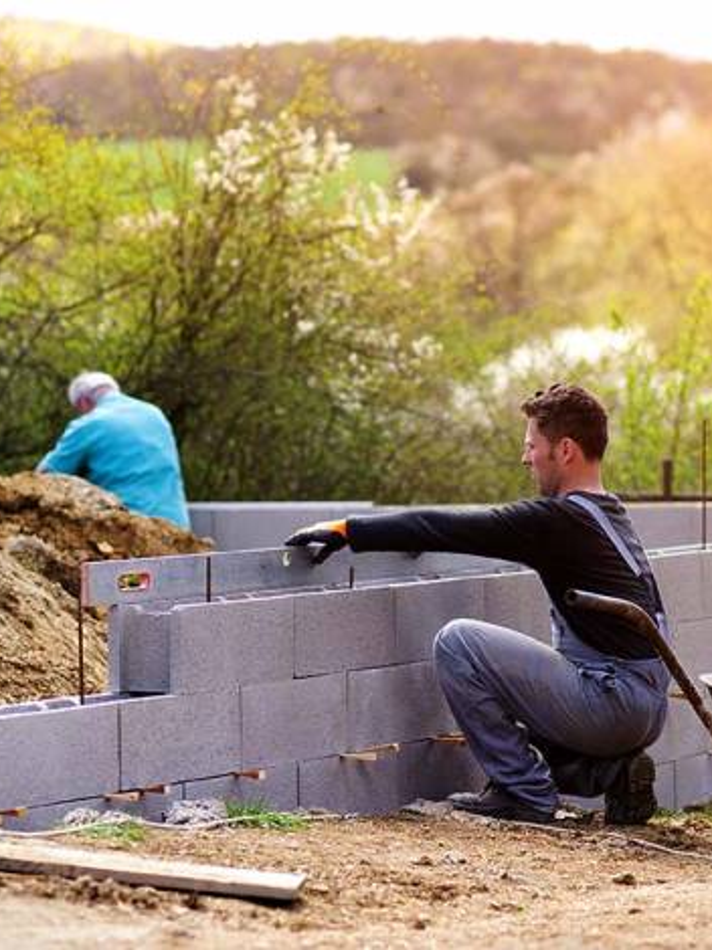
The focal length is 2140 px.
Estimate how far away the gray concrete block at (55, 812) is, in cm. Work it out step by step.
Edges: (3, 823), (109, 807)
Physical size: about 27.8 cm
Size in pixels = sqrt((109 - 3)^2 + (823 - 807)^2) = 107 px
Distance = focal length * physical size / size in pixels = 2140 * 27.8 / 107 = 556.0 cm
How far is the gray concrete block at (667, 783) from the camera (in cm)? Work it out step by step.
Edges: (665, 762), (669, 810)
Physical size: about 17.6 cm
Size in pixels = sqrt((669 - 665)^2 + (810 - 762)^2) = 48 px
Distance = focal length * physical size / size in pixels = 2140 * 17.6 / 48 = 784.7 cm
